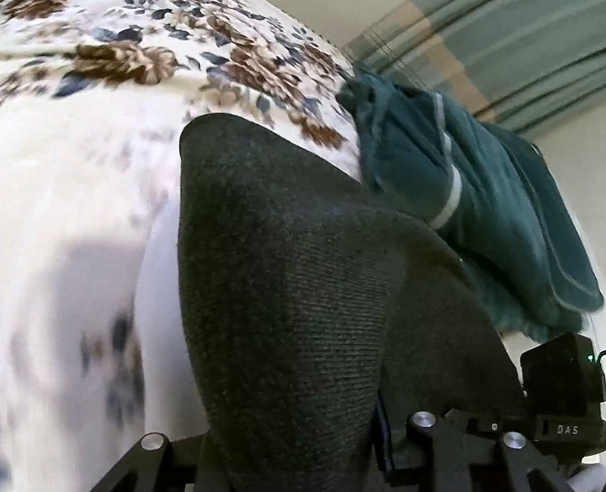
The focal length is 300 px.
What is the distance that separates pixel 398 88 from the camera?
62.1 centimetres

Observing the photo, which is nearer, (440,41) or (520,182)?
(520,182)

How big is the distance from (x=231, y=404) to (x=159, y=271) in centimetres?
19.3

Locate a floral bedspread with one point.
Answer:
(56, 169)

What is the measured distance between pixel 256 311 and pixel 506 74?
1.383 metres

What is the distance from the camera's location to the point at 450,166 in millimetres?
424

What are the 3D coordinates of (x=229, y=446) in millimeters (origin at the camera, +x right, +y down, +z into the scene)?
(-19, 48, 60)

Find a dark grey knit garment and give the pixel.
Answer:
(288, 292)

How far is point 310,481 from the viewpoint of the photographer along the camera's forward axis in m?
0.057

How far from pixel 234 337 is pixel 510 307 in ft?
2.238

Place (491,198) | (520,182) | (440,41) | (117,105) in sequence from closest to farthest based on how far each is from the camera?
(117,105)
(491,198)
(520,182)
(440,41)

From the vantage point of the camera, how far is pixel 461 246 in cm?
46.2

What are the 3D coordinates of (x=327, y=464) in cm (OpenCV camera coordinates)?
(0.5, 5.3, 6.0)

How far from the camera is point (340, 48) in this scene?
964mm

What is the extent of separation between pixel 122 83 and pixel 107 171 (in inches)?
5.15

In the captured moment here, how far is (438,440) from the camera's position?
59 mm

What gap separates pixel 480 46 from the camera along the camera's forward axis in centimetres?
83.0

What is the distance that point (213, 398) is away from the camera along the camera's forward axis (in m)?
0.066

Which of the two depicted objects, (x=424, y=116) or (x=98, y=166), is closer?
(x=98, y=166)
